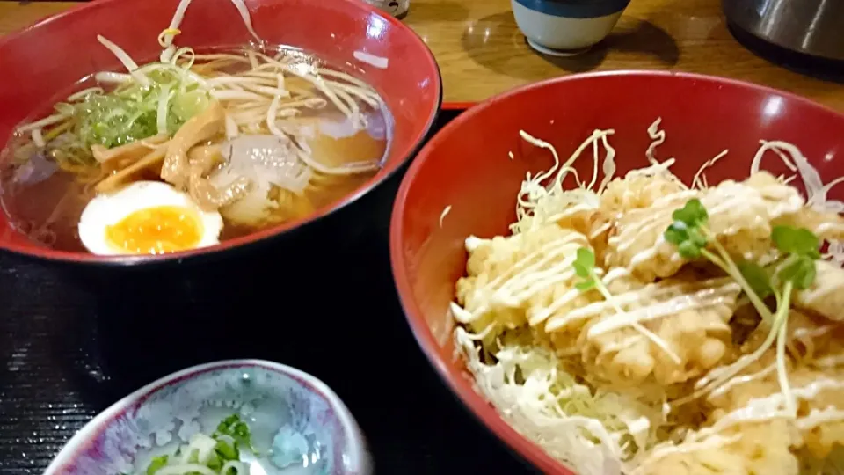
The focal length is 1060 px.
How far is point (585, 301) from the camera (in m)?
0.321
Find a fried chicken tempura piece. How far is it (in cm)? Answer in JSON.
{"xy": [724, 222], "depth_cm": 30.9}
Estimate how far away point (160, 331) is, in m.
0.382
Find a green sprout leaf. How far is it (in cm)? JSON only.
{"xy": [687, 230], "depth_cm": 30.6}
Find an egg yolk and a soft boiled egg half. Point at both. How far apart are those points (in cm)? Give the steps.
Egg yolk: at (156, 230), depth ≈ 41.3 cm
Soft boiled egg half: at (146, 222), depth ≈ 41.5 cm
Gap across the image ≈ 0.6 cm
Depth gap = 41.5 - 41.3 = 0.2 cm
Distance = sqrt(gap across the image^2 + depth gap^2) = sqrt(0.6^2 + 0.2^2) = 0.6 cm
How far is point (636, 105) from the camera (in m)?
0.382
